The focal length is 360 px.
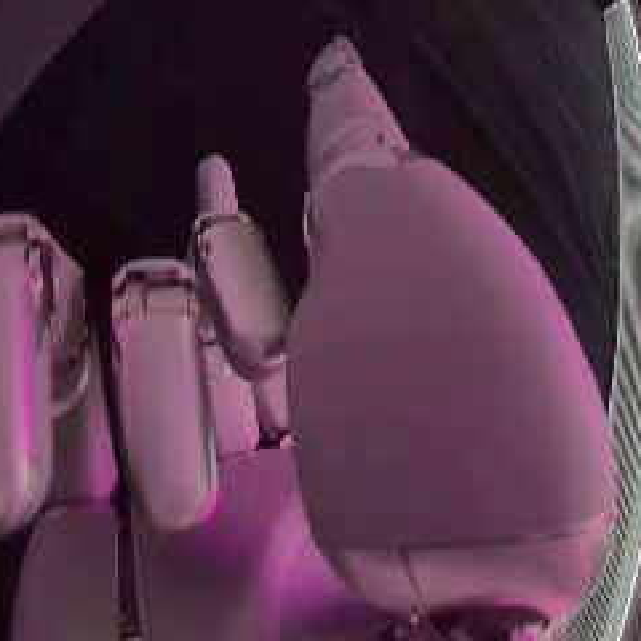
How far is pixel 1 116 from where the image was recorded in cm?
18.6

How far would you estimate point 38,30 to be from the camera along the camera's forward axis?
0.170m

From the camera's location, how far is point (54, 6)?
0.559 ft

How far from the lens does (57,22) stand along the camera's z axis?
184 millimetres
